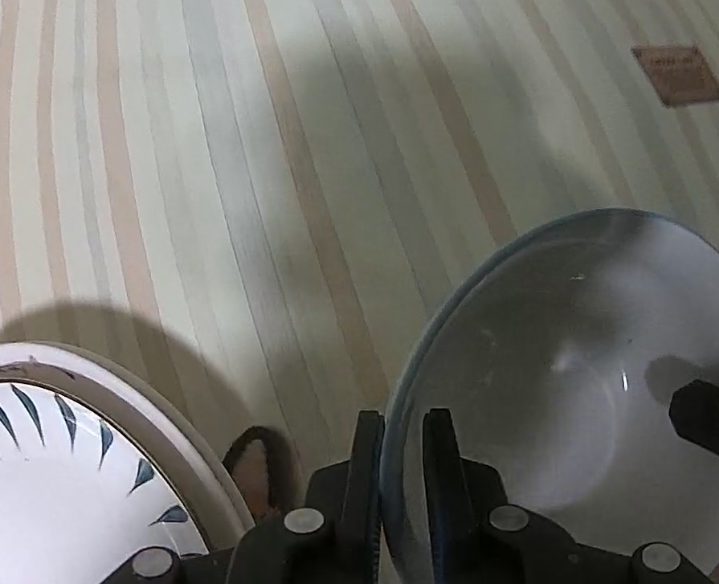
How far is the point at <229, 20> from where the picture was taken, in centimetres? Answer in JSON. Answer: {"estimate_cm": 23.8}
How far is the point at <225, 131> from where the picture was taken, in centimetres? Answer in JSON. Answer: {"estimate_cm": 22.8}
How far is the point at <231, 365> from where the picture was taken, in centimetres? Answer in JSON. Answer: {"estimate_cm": 21.1}
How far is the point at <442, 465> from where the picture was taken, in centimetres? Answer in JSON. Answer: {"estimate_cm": 8.9}
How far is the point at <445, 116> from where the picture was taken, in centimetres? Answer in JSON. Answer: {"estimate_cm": 23.4}
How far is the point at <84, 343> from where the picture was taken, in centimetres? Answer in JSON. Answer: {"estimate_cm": 20.9}
